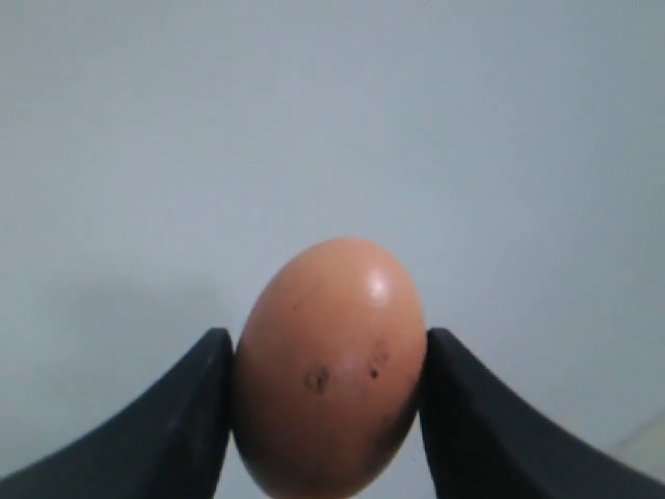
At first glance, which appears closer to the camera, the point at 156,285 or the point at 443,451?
the point at 443,451

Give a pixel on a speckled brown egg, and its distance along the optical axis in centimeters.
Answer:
(326, 394), 9.8 centimeters

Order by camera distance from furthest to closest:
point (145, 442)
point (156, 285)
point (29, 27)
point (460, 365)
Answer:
point (156, 285) → point (29, 27) → point (460, 365) → point (145, 442)

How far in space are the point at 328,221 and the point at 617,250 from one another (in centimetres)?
24.1

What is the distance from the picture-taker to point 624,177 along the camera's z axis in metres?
0.394

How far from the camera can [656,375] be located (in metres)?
0.445

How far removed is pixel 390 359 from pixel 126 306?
0.269m

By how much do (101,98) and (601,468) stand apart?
301 millimetres

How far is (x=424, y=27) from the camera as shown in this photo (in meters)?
0.329

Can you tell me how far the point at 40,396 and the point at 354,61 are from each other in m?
0.293

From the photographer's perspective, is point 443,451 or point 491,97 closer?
point 443,451

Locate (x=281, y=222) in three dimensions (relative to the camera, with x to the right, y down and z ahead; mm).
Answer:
(-33, -3, 336)

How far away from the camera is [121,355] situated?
1.101 ft

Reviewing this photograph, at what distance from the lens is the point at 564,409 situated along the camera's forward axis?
0.438 m

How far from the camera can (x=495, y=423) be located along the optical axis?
3.11 inches

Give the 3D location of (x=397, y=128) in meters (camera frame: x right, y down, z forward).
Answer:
(0.044, -0.066, 0.337)

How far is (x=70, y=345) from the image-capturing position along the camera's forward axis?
0.327 meters

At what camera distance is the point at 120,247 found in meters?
0.320
